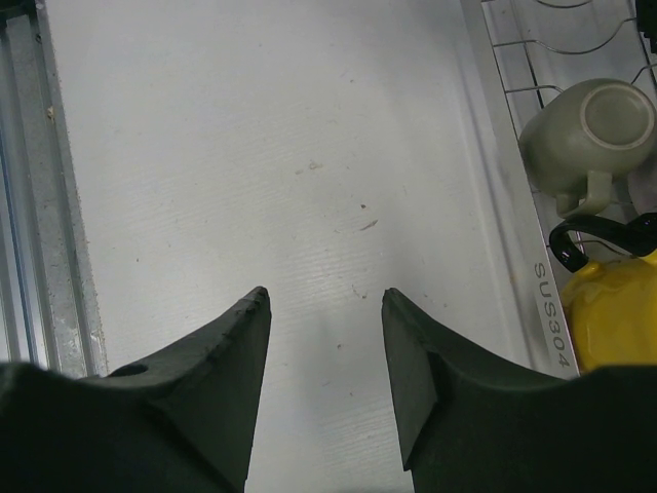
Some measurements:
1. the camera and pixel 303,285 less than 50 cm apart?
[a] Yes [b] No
a
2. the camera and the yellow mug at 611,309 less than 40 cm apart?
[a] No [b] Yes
b
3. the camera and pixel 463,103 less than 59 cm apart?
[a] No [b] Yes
b
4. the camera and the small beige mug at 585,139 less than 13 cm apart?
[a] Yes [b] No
b
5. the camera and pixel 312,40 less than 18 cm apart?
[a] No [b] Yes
a
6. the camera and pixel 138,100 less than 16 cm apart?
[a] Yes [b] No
b
